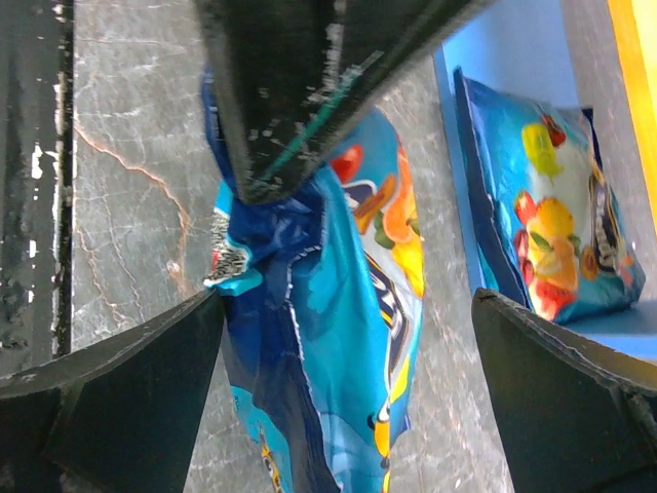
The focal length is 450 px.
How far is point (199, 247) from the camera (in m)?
0.23
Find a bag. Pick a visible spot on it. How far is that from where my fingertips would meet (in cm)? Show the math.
Where the fingertips would meet: pixel (346, 298), depth ~ 15.0 cm
Bag: pixel (559, 264), depth ~ 32.5 cm
Forward = object depth - fingertip depth = 32.5 - 15.0 = 17.5 cm
Right of the fingertips ~ 15.5 cm
Down from the fingertips ~ -0.5 cm
Distance = sqrt(forward**2 + right**2 + down**2) = sqrt(17.5**2 + 15.5**2 + (-0.5)**2) = 23.4 cm
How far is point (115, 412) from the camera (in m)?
0.08
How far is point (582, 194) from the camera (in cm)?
34.7
